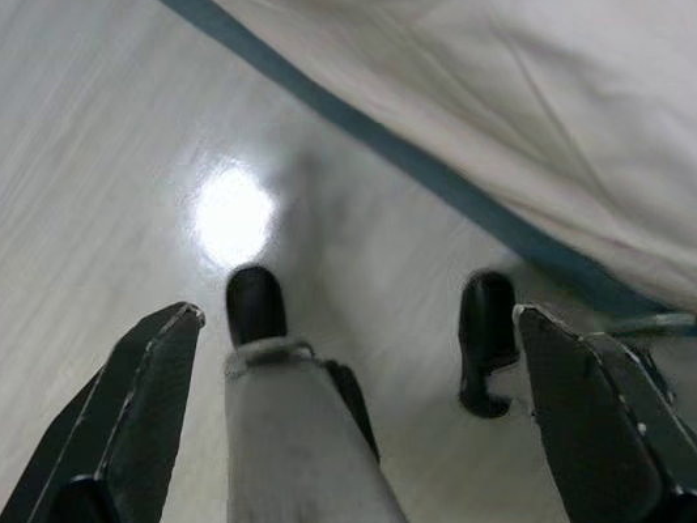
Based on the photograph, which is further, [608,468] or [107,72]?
[107,72]

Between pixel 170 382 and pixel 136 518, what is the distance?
0.02 meters

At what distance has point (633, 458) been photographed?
0.07 metres

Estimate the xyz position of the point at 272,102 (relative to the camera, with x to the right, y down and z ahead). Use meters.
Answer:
(-0.087, -0.183, 0.611)

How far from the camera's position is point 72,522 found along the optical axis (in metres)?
0.07

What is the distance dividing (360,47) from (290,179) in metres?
0.30

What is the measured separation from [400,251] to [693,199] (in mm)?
381

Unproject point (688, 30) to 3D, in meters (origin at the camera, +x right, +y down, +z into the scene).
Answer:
(0.153, -0.104, 0.247)

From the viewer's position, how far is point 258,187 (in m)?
0.62

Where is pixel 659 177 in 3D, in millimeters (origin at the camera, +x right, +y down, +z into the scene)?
(164, -45, 288)

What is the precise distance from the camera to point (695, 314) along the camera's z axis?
1.214ft

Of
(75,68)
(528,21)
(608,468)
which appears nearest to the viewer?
(608,468)

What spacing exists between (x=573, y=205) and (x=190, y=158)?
0.42m

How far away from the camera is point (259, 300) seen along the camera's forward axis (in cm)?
61.3

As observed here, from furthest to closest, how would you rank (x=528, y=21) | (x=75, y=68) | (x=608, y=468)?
1. (x=75, y=68)
2. (x=528, y=21)
3. (x=608, y=468)

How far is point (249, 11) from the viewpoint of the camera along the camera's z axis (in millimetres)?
380

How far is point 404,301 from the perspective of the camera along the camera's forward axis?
2.155 ft

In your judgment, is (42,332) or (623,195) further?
(42,332)

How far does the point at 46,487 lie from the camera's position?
0.06 metres

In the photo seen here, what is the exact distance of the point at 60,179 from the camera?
58.6 centimetres

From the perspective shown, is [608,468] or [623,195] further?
[623,195]

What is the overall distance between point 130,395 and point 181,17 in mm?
614

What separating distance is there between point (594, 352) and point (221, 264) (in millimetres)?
564
